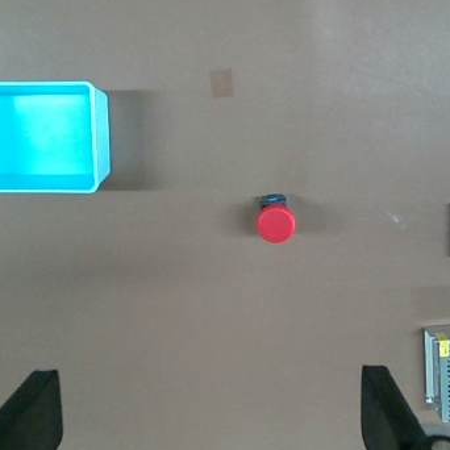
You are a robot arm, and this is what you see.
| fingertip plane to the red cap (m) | 0.34 |
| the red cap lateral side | right |
